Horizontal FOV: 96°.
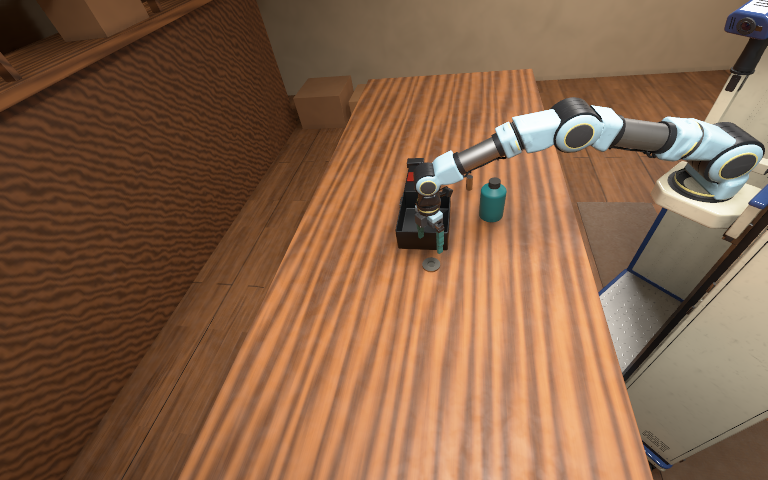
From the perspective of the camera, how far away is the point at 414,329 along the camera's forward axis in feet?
3.373

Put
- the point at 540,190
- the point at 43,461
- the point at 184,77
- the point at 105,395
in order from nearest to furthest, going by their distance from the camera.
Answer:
the point at 540,190
the point at 43,461
the point at 105,395
the point at 184,77

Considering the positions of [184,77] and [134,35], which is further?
[184,77]

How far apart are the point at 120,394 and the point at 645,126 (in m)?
2.602

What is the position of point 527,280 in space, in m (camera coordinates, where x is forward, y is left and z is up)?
(1.095, -0.451, -0.127)

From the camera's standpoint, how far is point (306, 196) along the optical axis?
2973 millimetres

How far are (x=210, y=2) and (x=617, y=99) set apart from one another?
366.5cm

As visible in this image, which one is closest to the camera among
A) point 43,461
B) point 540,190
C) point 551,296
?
point 551,296

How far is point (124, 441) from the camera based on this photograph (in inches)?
68.92

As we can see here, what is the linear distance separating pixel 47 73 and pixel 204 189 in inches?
43.33

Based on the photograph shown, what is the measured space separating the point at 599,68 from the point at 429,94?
2.761 meters

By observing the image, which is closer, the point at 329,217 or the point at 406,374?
the point at 406,374

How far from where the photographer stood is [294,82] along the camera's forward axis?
440.2cm

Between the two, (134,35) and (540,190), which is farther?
(134,35)

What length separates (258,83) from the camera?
10.326ft

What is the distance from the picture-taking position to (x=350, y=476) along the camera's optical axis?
79.3cm

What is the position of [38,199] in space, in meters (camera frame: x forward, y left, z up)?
(1.534, 1.522, 0.178)

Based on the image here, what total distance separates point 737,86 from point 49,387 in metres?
2.803

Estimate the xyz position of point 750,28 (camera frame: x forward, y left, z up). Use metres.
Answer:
(0.823, -0.866, 0.500)

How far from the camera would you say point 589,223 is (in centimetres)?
233.3

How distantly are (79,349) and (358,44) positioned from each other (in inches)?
147.47

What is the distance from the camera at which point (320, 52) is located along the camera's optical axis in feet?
13.390

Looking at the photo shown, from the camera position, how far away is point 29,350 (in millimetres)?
1520
